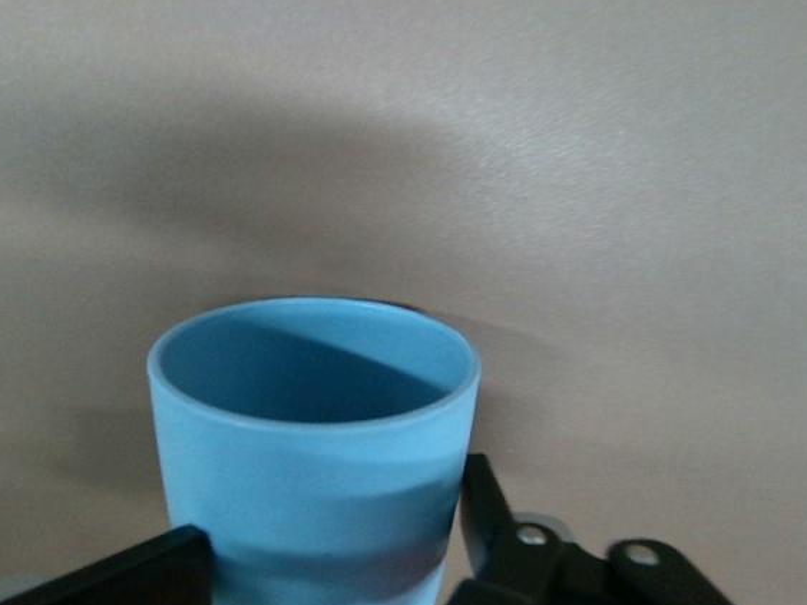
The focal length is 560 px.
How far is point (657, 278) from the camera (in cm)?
16.3
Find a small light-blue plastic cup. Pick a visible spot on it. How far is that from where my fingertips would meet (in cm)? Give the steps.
Where the fingertips would meet: at (334, 475), depth ≈ 16.4 cm
Small light-blue plastic cup: at (336, 522), depth ≈ 11.6 cm
Forward = object depth - fingertip depth = 11.6 - 16.4 = -4.8 cm
Right of the fingertips ≈ 0.4 cm
Down from the fingertips ≈ -0.7 cm
Distance = sqrt(forward^2 + right^2 + down^2) = sqrt((-4.8)^2 + 0.4^2 + (-0.7)^2) = 4.9 cm
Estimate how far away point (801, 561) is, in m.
0.180
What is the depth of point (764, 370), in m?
0.168
